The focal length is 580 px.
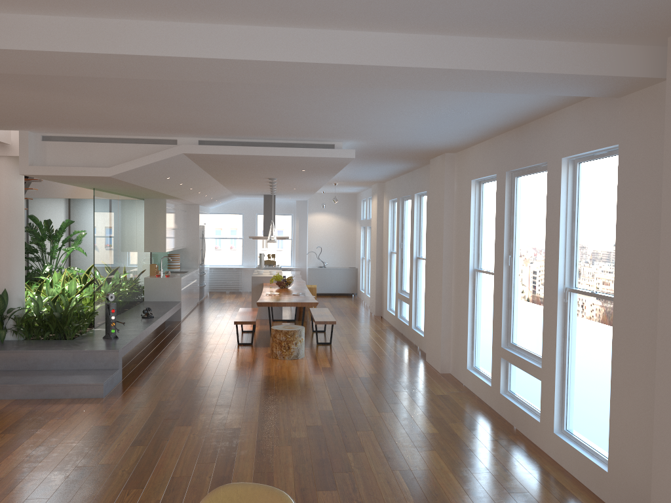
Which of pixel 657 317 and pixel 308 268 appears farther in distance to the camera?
pixel 308 268

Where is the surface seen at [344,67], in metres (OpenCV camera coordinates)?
(0.05, -0.98, 3.08)

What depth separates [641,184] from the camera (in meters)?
3.47

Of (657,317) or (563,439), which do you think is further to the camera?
(563,439)

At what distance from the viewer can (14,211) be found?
699 cm

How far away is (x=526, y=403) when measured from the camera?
515 centimetres

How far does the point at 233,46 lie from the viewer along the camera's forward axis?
9.73 feet

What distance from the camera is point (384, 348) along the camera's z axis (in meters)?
8.66

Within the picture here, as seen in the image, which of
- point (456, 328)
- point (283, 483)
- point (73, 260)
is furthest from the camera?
point (73, 260)

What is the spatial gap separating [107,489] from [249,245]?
1223 cm

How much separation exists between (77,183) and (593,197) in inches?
223

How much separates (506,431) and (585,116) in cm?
276

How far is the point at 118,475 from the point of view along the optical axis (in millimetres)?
4102

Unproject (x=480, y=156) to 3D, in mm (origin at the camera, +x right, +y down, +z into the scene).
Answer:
(1548, -1010, 6199)

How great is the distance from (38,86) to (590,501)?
4.63 metres

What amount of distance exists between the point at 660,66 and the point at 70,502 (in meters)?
4.38

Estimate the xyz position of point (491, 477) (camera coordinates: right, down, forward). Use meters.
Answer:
(1.12, 1.62, 4.17)

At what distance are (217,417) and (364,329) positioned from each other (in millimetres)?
5149

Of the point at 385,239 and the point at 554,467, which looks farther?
the point at 385,239

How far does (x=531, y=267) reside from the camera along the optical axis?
5.13 m

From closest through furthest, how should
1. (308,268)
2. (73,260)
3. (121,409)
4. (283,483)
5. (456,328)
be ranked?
1. (283,483)
2. (121,409)
3. (456,328)
4. (73,260)
5. (308,268)

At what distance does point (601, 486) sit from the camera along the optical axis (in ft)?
12.7

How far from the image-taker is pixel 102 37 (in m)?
2.90
